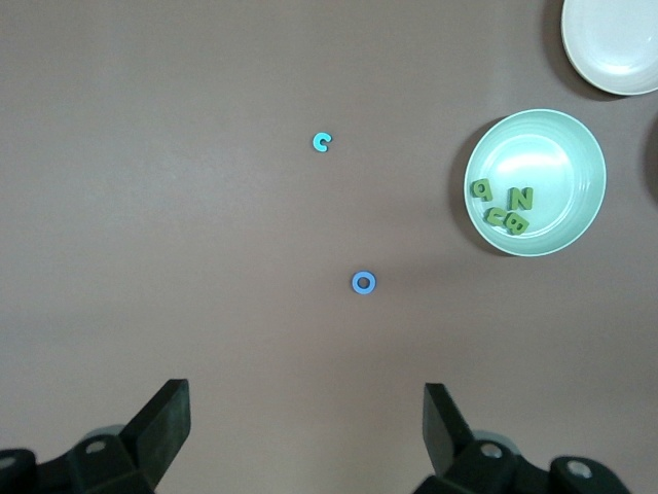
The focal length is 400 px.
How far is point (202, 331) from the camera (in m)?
0.58
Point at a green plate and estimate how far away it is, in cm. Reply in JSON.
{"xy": [546, 149], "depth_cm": 55.0}
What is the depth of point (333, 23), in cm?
52.2
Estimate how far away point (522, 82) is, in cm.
54.3
